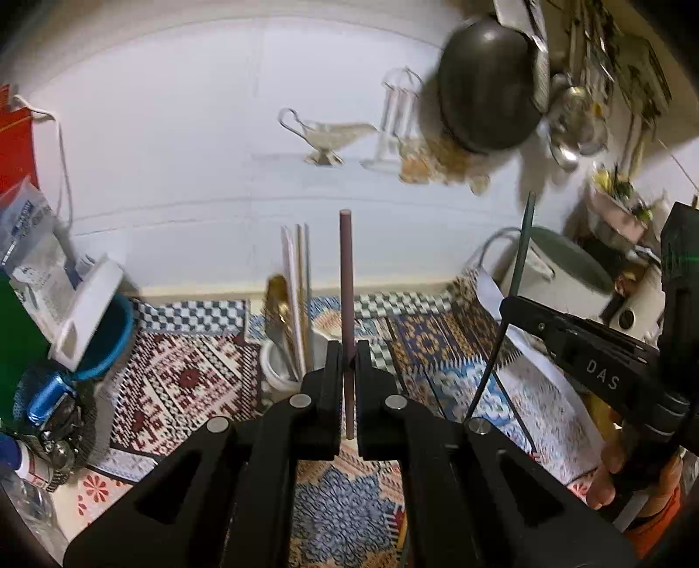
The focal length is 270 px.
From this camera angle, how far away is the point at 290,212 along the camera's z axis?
1.259 ft

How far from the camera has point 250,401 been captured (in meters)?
0.324

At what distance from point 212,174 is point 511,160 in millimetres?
513

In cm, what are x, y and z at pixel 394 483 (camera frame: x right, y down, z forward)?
(5.5, 24.9, 25.9)

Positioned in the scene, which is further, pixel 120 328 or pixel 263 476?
pixel 120 328

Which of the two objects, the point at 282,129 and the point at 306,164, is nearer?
the point at 282,129

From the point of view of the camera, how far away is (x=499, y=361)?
425 millimetres

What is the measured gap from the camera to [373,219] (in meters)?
0.427

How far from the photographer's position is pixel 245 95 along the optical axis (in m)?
0.259

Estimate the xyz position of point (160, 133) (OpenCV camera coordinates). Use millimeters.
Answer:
(-253, -198, 250)

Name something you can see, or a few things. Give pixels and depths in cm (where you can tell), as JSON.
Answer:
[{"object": "patterned cloth", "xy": [192, 376], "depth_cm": 33.1}, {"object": "maroon chopstick", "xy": [346, 280]}, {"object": "dark round pan", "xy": [489, 83], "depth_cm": 24.1}, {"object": "white cup", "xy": [280, 367]}, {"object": "gold-coloured spoon", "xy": [276, 297], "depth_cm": 30.4}, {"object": "white wall", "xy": [175, 144], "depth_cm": 26.9}]

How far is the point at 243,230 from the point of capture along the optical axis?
382 mm

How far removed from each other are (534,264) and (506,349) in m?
0.159

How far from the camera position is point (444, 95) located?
0.891 feet

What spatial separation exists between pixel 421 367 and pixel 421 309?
5.46 inches

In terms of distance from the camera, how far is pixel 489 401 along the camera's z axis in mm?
367

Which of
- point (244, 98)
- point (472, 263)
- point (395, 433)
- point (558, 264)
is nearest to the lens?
point (395, 433)

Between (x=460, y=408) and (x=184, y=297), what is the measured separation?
0.489 m
